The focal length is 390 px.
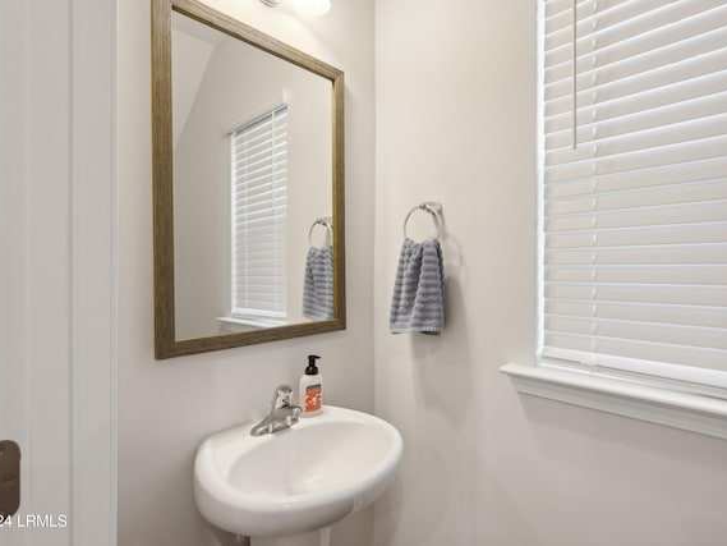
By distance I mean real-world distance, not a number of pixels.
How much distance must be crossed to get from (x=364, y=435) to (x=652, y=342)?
0.81 m

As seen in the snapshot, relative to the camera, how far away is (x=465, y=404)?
1.25m

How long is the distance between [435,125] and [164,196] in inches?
34.1

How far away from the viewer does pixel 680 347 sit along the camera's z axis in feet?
2.92

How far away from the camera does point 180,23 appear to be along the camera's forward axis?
1006mm

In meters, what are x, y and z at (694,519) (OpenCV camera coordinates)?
(0.74, 0.55, 0.85)

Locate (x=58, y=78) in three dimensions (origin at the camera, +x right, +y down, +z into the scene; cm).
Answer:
(-33, -21, 42)

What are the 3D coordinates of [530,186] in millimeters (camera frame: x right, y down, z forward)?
(474, -246, 1084)

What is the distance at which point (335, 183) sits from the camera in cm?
138

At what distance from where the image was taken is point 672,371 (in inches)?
35.2

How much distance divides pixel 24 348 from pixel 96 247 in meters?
0.12

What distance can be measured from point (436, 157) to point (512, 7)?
0.47m

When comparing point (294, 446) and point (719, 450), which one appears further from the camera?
point (294, 446)

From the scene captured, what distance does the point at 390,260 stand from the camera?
147 centimetres

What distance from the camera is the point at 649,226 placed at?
92 cm

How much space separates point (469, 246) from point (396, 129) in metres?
0.54

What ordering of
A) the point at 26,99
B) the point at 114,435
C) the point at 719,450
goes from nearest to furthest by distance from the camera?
the point at 26,99, the point at 114,435, the point at 719,450

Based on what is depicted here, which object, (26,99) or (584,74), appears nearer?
(26,99)

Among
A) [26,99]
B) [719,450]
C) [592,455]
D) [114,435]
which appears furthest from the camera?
[592,455]

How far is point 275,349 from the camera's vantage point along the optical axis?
1223 millimetres

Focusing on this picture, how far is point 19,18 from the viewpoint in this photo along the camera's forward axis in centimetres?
40

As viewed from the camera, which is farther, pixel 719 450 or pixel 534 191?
pixel 534 191

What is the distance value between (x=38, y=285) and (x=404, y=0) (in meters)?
1.50
